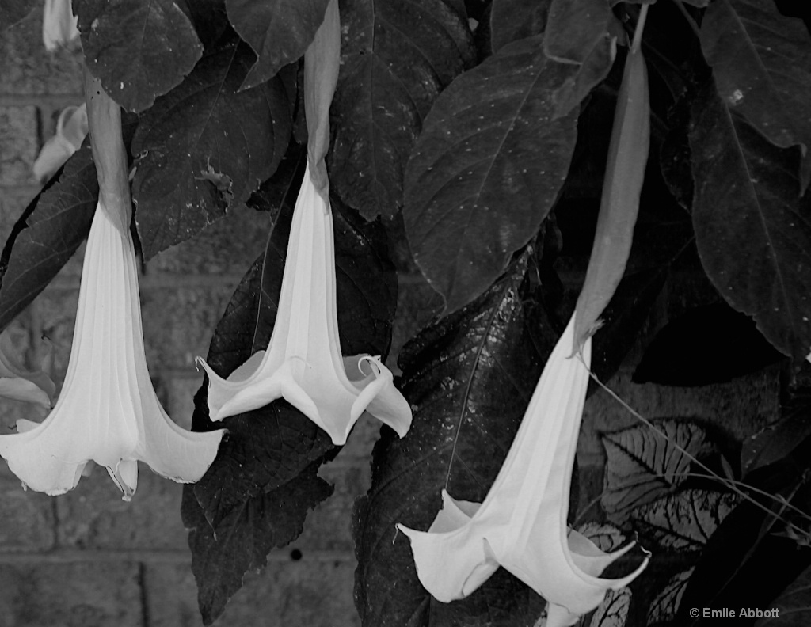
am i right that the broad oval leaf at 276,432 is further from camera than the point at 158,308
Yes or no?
No.

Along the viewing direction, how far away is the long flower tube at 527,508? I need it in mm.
655

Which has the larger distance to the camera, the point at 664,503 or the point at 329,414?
point at 664,503

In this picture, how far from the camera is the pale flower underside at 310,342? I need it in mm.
690

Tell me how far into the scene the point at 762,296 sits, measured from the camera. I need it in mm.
618

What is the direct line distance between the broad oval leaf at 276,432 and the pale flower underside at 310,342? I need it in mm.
79

